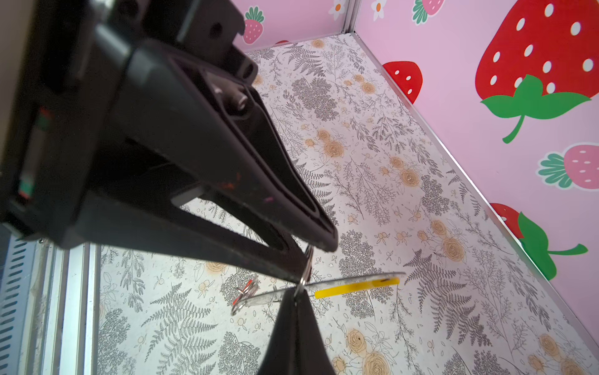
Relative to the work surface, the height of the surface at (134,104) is 0.34 metres.
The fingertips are 0.28 metres off the work surface.
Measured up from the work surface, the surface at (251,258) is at 0.30 metres.
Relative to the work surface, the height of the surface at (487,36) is 0.18 metres.
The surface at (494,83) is 0.14 metres above the work surface.
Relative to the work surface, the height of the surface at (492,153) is 0.05 metres.
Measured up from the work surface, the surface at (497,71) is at 0.15 metres.
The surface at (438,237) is 0.00 metres above the work surface.
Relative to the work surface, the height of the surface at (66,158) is 0.33 metres.
